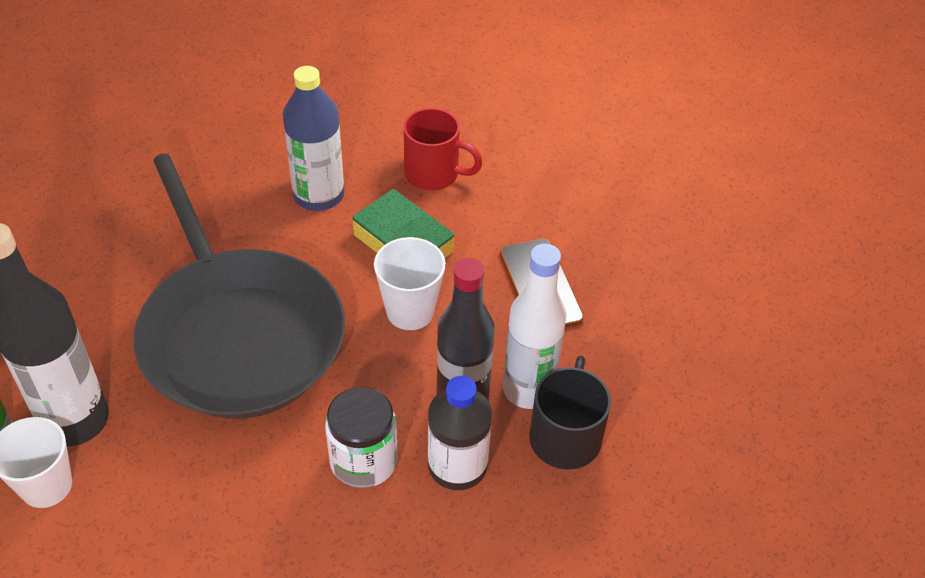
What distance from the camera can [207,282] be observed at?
4.386 ft

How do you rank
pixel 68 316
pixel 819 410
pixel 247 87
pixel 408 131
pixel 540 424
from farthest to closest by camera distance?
pixel 247 87 → pixel 408 131 → pixel 819 410 → pixel 540 424 → pixel 68 316

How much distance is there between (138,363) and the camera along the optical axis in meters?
1.227

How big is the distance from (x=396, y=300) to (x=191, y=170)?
40.2 centimetres

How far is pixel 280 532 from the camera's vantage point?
1149 millimetres

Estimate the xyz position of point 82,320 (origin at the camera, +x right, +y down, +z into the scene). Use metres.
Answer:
(-0.456, 0.038, 1.320)

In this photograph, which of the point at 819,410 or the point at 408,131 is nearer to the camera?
the point at 819,410

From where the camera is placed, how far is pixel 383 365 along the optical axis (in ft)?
4.231

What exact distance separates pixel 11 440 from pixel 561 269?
0.665 m

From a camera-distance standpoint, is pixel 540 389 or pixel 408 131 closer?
pixel 540 389

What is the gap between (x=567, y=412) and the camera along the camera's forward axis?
1.250 m

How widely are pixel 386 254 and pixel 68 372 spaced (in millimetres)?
380

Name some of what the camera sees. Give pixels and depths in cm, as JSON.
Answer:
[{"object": "mug", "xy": [435, 158], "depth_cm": 143.3}, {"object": "jar", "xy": [361, 437], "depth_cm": 111.5}]

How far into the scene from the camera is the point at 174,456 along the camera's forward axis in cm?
120.3

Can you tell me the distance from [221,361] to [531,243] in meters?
0.415

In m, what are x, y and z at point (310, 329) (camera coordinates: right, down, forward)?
(-0.182, 0.049, 1.316)

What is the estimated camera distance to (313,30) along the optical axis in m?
1.691

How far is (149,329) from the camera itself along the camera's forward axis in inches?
50.31
